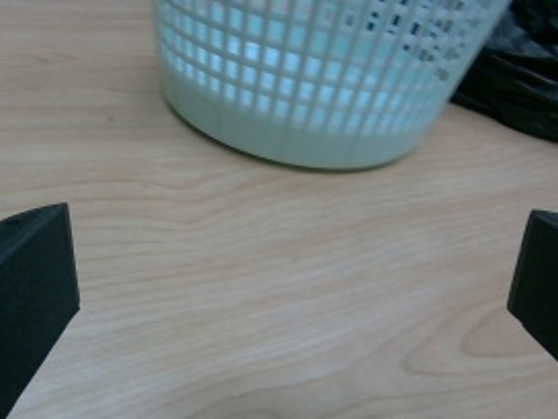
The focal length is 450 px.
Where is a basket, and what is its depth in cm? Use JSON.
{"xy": [336, 54], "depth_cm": 20.3}
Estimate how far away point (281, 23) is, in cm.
19.8
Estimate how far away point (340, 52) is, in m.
0.202
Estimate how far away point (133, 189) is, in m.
0.216
